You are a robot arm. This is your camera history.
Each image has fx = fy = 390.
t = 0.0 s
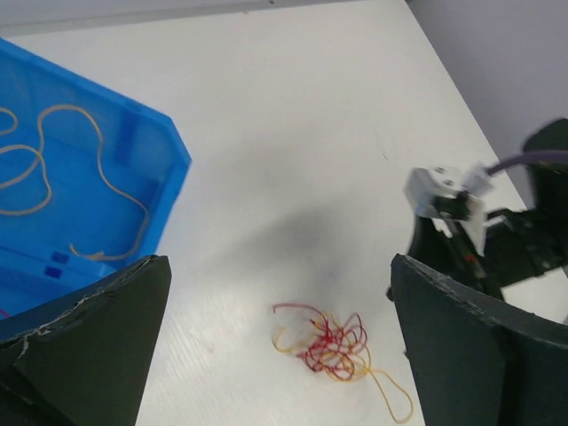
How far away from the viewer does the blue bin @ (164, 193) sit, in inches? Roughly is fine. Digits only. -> 14
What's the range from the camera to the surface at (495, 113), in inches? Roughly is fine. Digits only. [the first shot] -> 30
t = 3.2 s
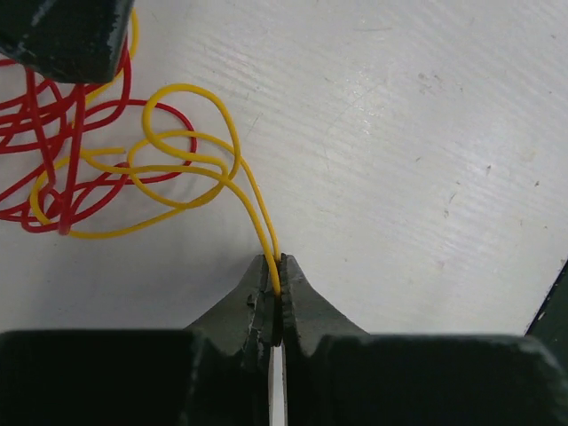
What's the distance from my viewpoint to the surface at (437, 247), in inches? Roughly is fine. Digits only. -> 7
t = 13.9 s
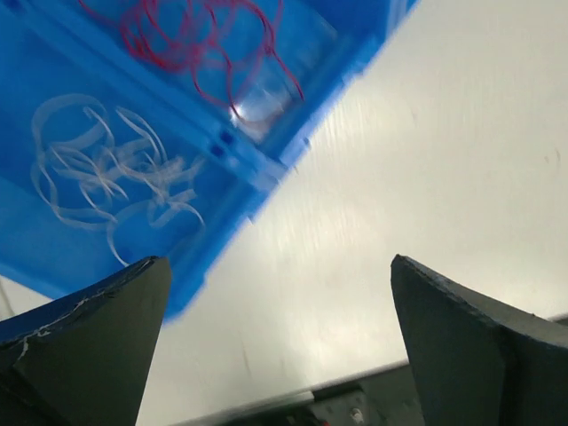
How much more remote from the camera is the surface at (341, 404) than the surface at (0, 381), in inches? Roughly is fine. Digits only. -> 16
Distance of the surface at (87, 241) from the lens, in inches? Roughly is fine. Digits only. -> 13
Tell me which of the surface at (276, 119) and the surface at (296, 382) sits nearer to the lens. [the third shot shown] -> surface at (276, 119)
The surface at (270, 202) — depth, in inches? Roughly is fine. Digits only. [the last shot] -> 15
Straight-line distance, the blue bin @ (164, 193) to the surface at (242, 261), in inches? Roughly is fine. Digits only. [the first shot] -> 5
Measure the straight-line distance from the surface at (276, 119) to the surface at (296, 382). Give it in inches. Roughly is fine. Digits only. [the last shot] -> 12
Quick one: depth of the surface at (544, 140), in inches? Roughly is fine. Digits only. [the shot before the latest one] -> 7
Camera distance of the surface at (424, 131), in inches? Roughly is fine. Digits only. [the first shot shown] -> 26
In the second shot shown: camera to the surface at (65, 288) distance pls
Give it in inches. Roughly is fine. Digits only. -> 5
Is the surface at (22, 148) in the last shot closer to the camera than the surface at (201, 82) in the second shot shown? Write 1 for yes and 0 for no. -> 0
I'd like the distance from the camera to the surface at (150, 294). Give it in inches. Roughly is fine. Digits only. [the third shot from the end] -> 5
